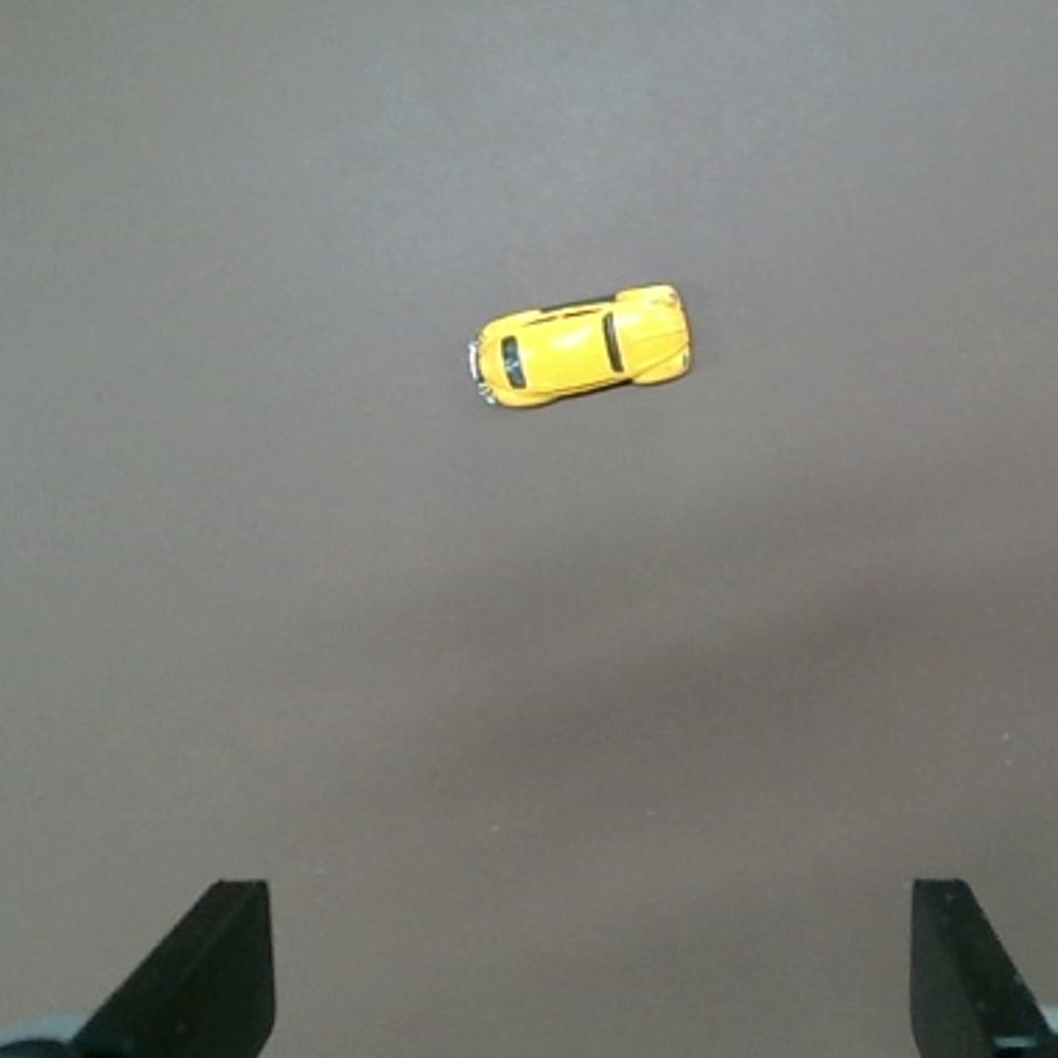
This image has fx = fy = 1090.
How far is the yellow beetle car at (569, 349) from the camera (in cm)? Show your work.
Actual size ≈ 11.1 cm
Edge pixels: (470, 368), (687, 327)
Apparent size = √((687 − 470)² + (368 − 327)²) = 221 px
Distance = focal length × actual size ÷ apparent size = 1090 × 11.1 ÷ 221 = 54.7 cm
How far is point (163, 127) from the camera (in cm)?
53.6
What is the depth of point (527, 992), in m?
0.627
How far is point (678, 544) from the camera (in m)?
0.581
